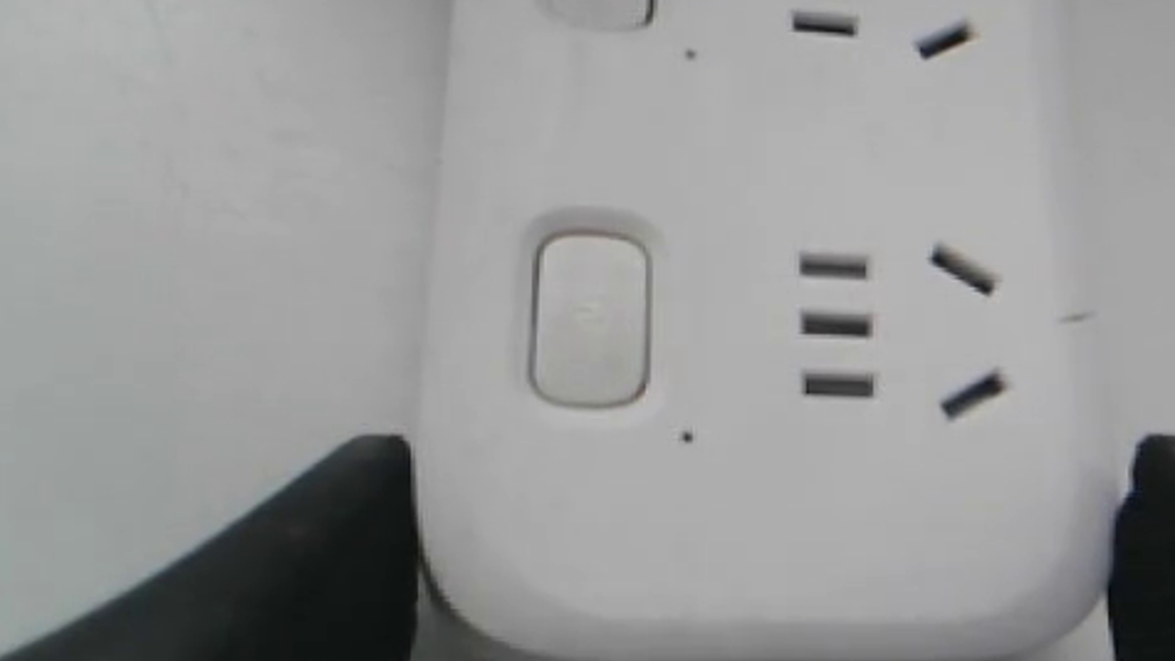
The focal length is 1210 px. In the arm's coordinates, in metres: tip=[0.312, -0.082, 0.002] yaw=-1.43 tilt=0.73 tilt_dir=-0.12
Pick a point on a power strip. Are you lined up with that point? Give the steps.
Power strip: pixel (768, 503)
Where the gripper would land if lowered straight down: (779, 574)
Offset right in the picture ≈ -0.005 m
Offset up in the picture ≈ 0.005 m
Picture right, in the arm's axes = (cos(yaw), sin(yaw)) = (cos(-1.43), sin(-1.43)) = (0.140, -0.990)
Picture up, in the arm's axes = (-sin(yaw), cos(yaw)) = (0.990, 0.140)
Move = offset right * picture right + offset up * picture up = -0.005 * (0.140, -0.990) + 0.005 * (0.990, 0.140) = (0.004, 0.006) m
Target = tip + move = (0.312, -0.082) + (0.004, 0.006) = (0.316, -0.076) m
Distance to move = sqrt(0.004^2 + 0.006^2) = 0.007 m
Lined up (within 0.02 m)? 0.007 < 0.02, so yes
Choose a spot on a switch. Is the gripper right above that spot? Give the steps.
Switch: pixel (589, 313)
Where the gripper would land if lowered straight down: (779, 574)
Offset right in the picture ≈ -0.021 m
Offset up in the picture ≈ 0.021 m
Picture right, in the arm's axes = (cos(yaw), sin(yaw)) = (cos(-1.43), sin(-1.43)) = (0.140, -0.990)
Picture up, in the arm's axes = (-sin(yaw), cos(yaw)) = (0.990, 0.140)
Move = offset right * picture right + offset up * picture up = -0.021 * (0.140, -0.990) + 0.021 * (0.990, 0.140) = (0.018, 0.024) m
Target = tip + move = (0.312, -0.082) + (0.018, 0.024) = (0.330, -0.058) m
Distance to move = sqrt(0.018^2 + 0.024^2) = 0.030 m
Lined up (within 0.02 m)? 0.030 >= 0.02, so no
